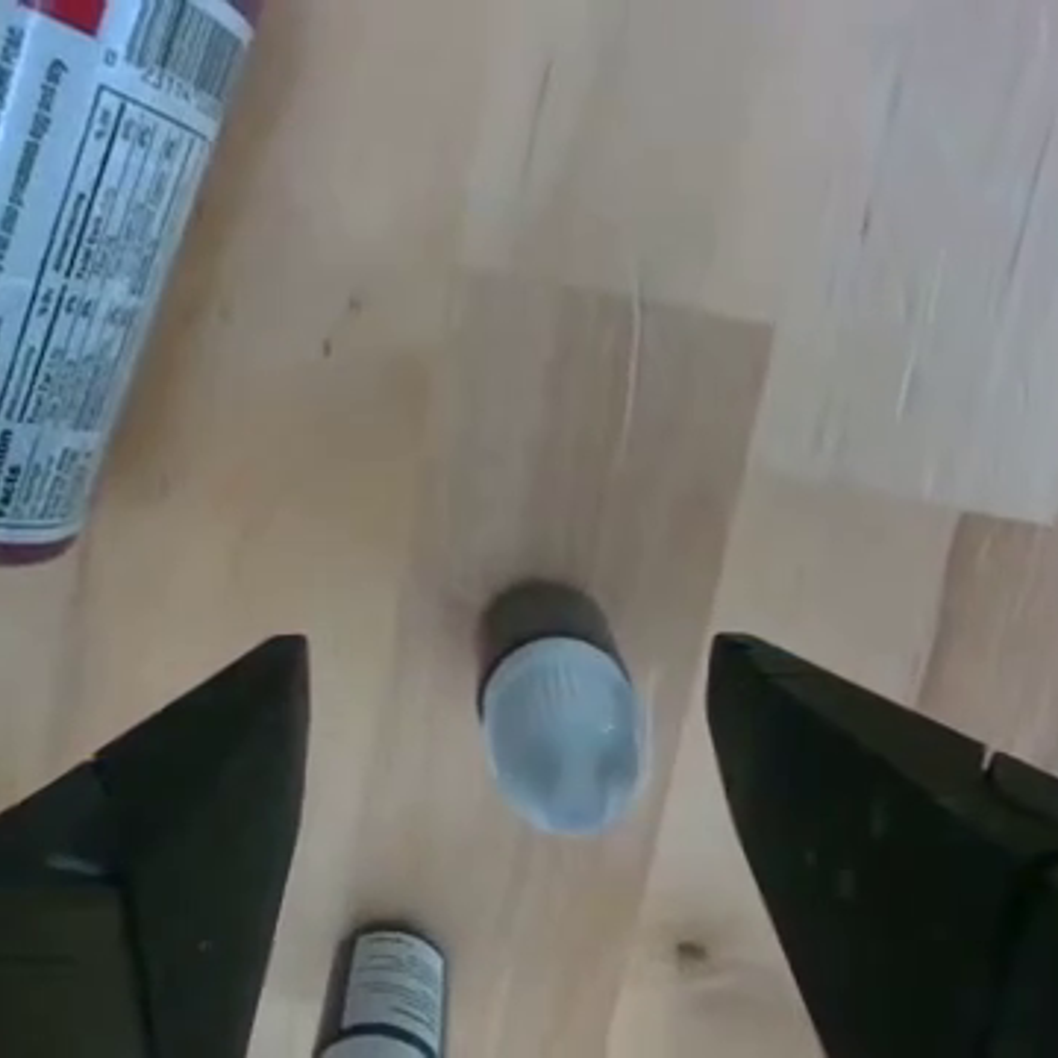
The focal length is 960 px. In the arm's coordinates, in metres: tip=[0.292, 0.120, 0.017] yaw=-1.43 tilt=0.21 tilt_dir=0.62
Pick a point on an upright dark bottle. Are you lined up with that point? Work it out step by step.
Upright dark bottle: at (553, 721)
Where the gripper would land: (531, 688)
Error right in the picture ≈ 0.002 m
Error up in the picture ≈ 0.000 m
Picture right, in the arm's axes = (cos(yaw), sin(yaw)) = (cos(-1.43), sin(-1.43)) = (0.140, -0.990)
Picture up, in the arm's axes = (-sin(yaw), cos(yaw)) = (0.990, 0.140)
Move = error right · picture right + error up · picture up = 0.002 · (0.140, -0.990) + 0.000 · (0.990, 0.140) = (0.000, -0.002) m
Target = tip + move = (0.292, 0.120) + (0.000, -0.002) = (0.292, 0.118) m
Distance to move = √(0.000² + (-0.002)²) = 0.002 m
Lined up (within 0.02 m)? 0.002 < 0.02, so yes
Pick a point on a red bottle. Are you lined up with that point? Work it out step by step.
Red bottle: at (7, 280)
Where the gripper would land: (531, 688)
Error right in the picture ≈ -0.055 m
Error up in the picture ≈ 0.045 m
Picture right, in the arm's axes = (cos(yaw), sin(yaw)) = (cos(-1.43), sin(-1.43)) = (0.140, -0.990)
Picture up, in the arm's axes = (-sin(yaw), cos(yaw)) = (0.990, 0.140)
Move = error right · picture right + error up · picture up = -0.055 · (0.140, -0.990) + 0.045 · (0.990, 0.140) = (0.037, 0.061) m
Target = tip + move = (0.292, 0.120) + (0.037, 0.061) = (0.329, 0.181) m
Distance to move = √(0.037² + 0.061²) = 0.071 m
Lined up (within 0.02 m)? 0.071 ≥ 0.02, so no
